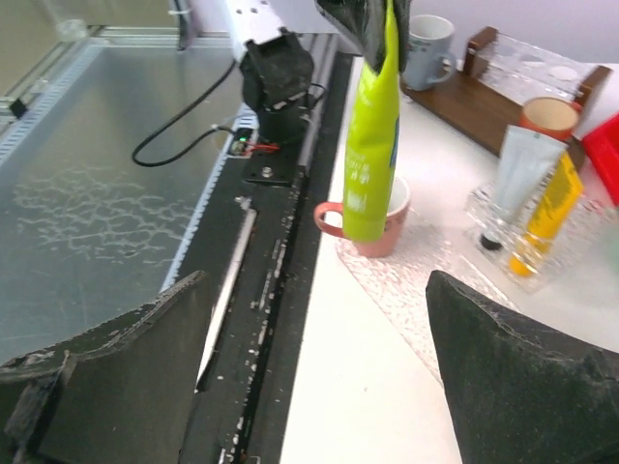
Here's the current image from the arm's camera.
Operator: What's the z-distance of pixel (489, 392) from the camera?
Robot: 9.3 cm.
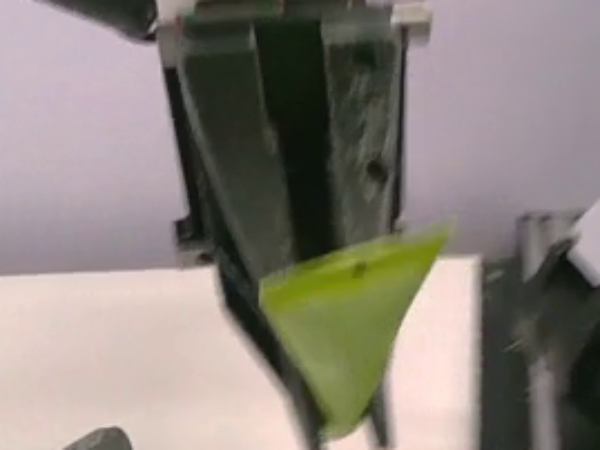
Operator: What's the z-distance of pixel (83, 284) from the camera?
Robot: 83.7 cm.
